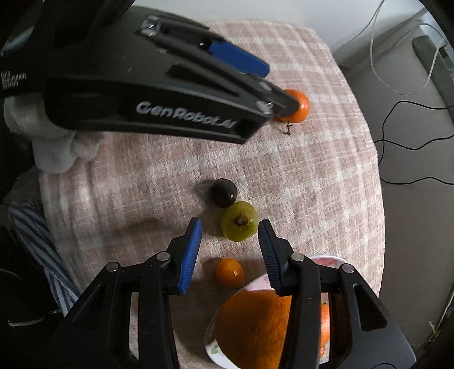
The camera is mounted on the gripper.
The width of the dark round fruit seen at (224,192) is 2.3 centimeters.
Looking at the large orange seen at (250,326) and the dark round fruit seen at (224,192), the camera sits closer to the large orange.
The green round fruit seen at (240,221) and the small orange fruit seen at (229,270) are 4.6 centimeters apart.
